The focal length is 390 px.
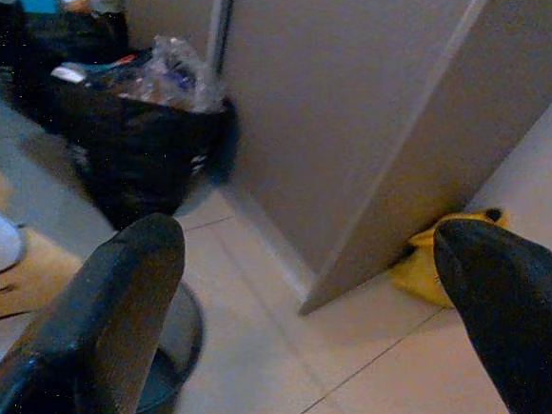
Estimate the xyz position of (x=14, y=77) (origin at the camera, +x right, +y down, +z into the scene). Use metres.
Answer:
(-0.748, -0.371, 1.098)

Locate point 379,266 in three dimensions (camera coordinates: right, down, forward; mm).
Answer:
(272, 155, 1015)

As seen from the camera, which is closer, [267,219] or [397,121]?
[397,121]

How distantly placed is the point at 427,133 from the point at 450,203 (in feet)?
1.342

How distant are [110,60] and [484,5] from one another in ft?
3.260

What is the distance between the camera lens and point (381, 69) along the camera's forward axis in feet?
2.076

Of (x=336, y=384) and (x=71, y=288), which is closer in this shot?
(x=71, y=288)

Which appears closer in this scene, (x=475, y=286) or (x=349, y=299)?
(x=475, y=286)

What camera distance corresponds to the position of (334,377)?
851mm

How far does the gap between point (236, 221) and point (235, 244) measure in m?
0.080

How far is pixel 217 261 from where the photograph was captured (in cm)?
97.3

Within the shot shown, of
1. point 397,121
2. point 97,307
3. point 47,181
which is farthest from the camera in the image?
point 47,181

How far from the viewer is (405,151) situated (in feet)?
2.117

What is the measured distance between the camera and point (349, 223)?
0.768m

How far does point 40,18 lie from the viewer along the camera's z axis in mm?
1014

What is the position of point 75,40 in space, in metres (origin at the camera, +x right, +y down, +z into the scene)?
(-0.546, -0.455, 1.040)

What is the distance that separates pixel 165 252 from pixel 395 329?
96.9 cm

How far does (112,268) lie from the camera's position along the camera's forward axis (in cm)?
6.8

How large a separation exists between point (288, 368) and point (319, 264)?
0.779ft

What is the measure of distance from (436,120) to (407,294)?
56.8 centimetres

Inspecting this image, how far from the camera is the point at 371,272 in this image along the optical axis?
3.330 feet

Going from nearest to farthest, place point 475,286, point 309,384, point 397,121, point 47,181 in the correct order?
point 475,286, point 397,121, point 309,384, point 47,181

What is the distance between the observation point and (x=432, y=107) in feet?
1.932
